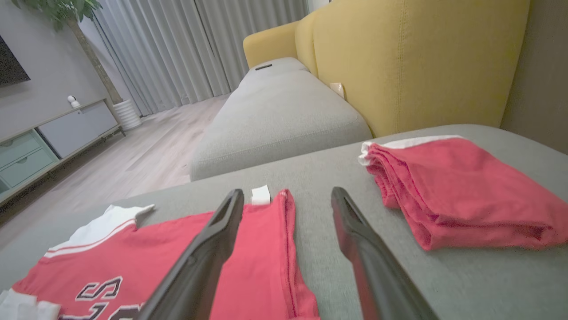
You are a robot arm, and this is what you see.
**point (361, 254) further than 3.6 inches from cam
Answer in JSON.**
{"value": false}

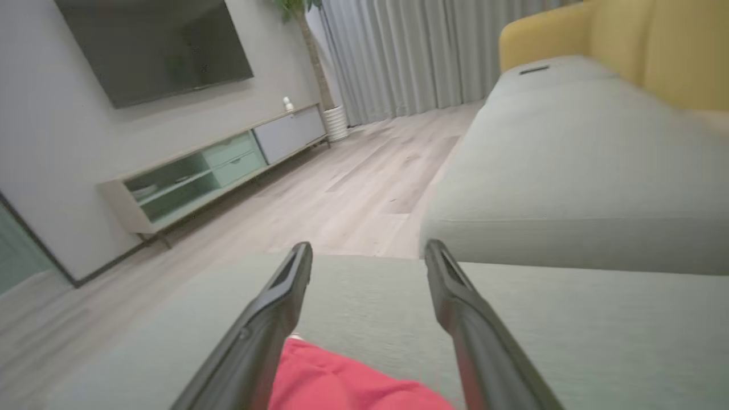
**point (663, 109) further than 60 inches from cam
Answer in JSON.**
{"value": false}

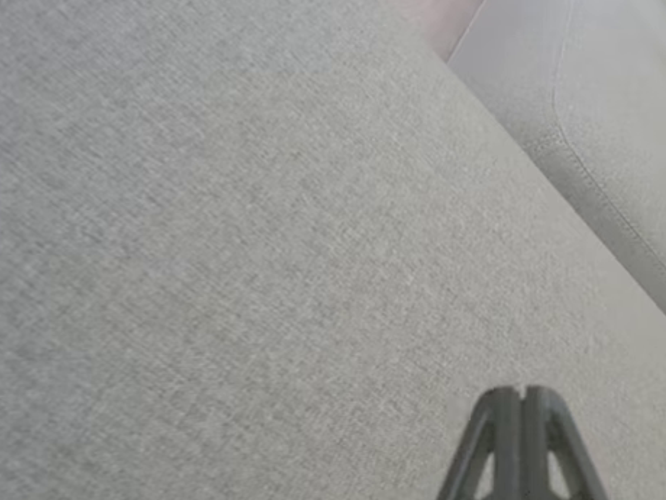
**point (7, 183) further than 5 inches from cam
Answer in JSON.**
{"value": true}

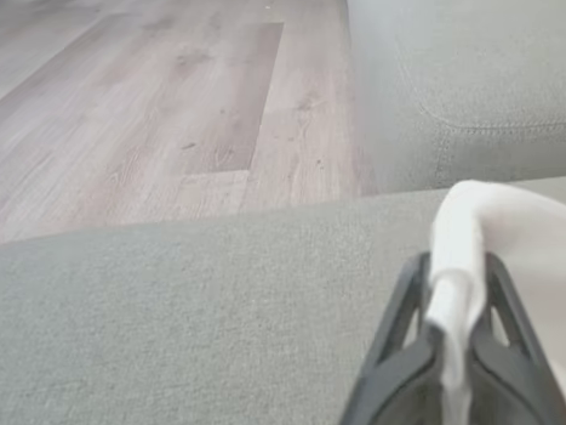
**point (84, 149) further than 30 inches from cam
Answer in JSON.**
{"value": true}

